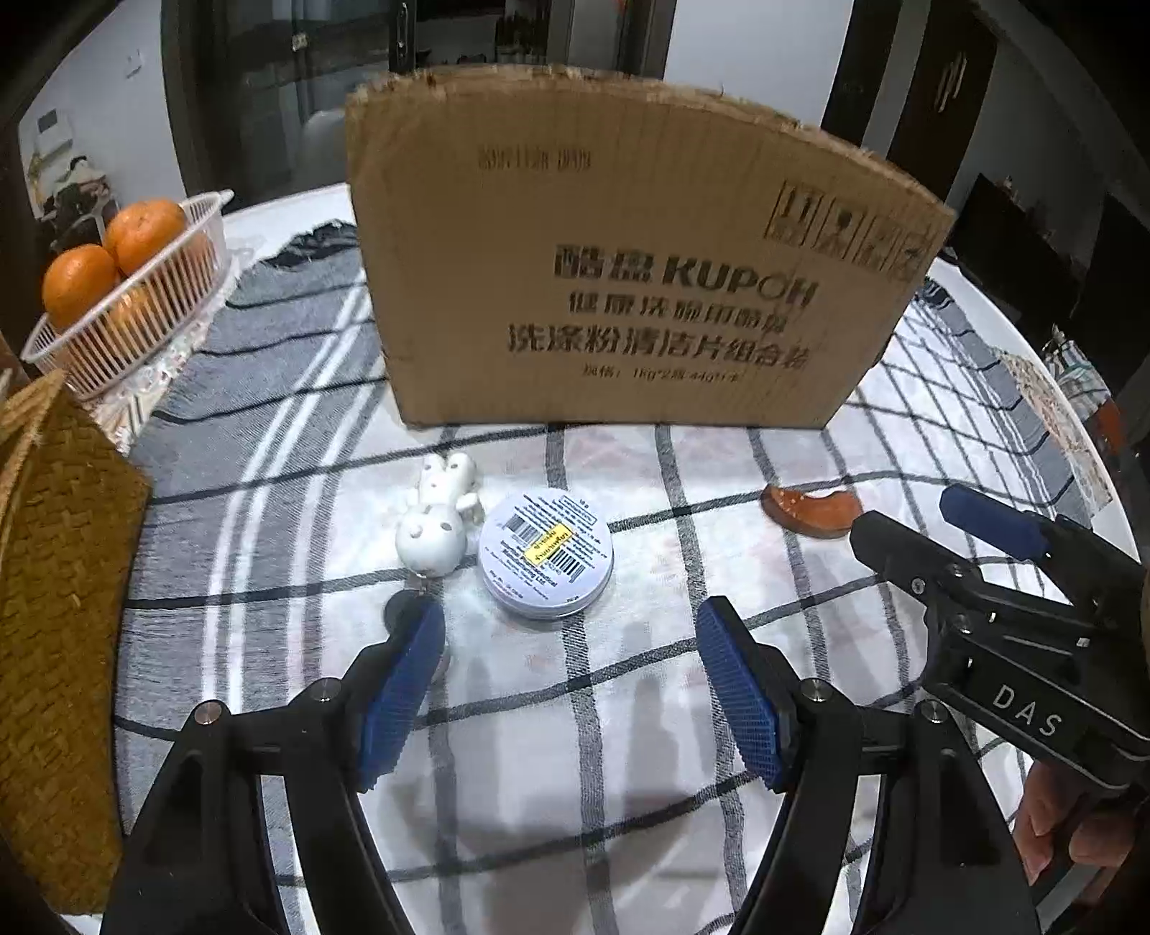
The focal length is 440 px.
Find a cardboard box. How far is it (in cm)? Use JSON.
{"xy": [576, 244], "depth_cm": 12.6}
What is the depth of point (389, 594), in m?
0.16
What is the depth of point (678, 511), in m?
0.19
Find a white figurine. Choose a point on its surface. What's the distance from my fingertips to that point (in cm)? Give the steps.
Where the fingertips would meet: pixel (568, 604), depth ≈ 13.1 cm
White figurine: pixel (433, 531), depth ≈ 14.5 cm
Ahead = object depth - fingertip depth = 14.5 - 13.1 = 1.4 cm
Right of the fingertips ≈ -4.6 cm
Down from the fingertips ≈ -2.0 cm
Distance = √(ahead² + right² + down²) = √(1.4² + (-4.6)² + (-2.0)²) = 5.2 cm
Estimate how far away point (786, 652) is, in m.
0.15
